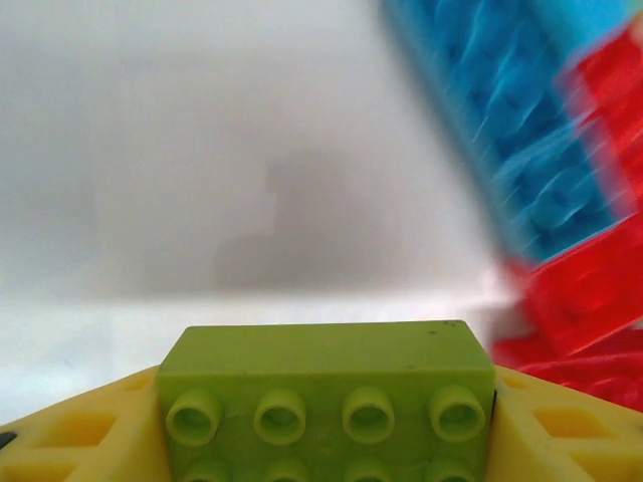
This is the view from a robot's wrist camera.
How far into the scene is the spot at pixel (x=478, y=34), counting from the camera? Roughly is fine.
11 centimeters from the camera.

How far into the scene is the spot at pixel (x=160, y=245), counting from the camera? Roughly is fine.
14 centimeters from the camera.

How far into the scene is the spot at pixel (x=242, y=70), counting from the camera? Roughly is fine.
13 centimeters from the camera.

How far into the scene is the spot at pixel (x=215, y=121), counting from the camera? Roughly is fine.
13 centimeters from the camera.

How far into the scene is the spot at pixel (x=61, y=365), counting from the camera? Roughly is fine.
14 centimeters from the camera.

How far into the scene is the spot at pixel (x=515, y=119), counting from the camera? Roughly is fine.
12 centimeters from the camera.

